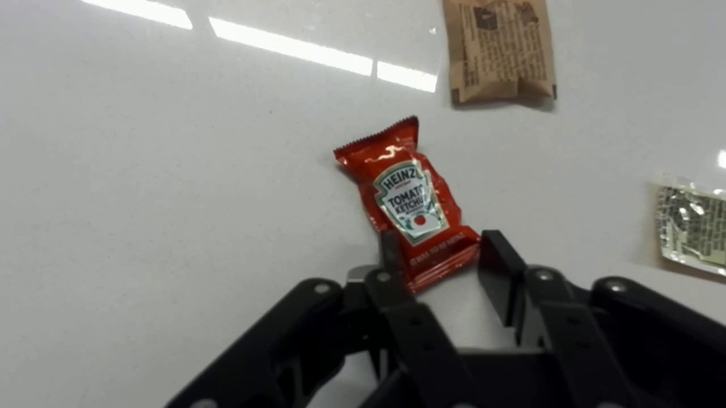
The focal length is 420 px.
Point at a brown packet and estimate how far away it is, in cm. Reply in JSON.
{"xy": [497, 29], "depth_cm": 19.6}
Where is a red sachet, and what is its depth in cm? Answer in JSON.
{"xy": [409, 203], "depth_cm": 17.2}
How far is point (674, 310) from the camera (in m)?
0.108
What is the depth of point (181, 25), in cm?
20.2
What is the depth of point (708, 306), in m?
0.168
